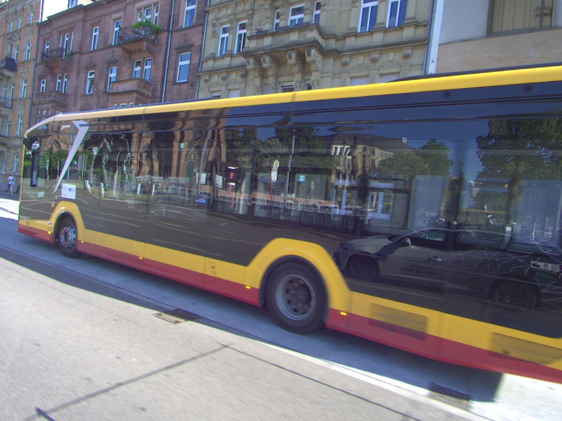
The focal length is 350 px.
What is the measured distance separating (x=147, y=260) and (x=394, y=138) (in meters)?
4.65

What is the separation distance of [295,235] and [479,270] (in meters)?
2.13

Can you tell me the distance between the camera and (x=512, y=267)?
10.8ft

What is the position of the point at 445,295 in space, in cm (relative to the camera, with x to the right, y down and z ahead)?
(172, 85, 358)

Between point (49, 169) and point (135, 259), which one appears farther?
point (49, 169)

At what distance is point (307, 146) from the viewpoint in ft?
15.4

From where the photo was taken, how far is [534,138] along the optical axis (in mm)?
3261

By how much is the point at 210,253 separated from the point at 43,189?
5.63 metres

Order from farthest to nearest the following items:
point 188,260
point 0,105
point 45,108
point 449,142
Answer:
point 0,105 > point 45,108 > point 188,260 > point 449,142

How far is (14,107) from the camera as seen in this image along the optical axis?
116ft

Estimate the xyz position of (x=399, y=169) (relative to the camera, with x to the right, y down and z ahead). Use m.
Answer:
(2.01, -0.67, 5.91)

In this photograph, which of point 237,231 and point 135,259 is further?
point 135,259

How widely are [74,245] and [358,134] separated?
6716 millimetres

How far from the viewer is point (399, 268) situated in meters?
3.81

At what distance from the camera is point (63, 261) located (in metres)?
7.44

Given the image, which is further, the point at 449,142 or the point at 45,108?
the point at 45,108

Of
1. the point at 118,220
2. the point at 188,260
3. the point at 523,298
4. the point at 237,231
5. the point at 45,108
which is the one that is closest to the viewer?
the point at 523,298

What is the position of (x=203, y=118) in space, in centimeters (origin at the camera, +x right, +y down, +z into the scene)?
(-123, -142, 560)

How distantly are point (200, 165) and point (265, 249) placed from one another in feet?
12.3

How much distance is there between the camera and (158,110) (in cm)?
624

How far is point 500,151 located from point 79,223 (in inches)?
305

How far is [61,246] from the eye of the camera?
7951 millimetres

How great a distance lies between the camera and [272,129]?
488 centimetres
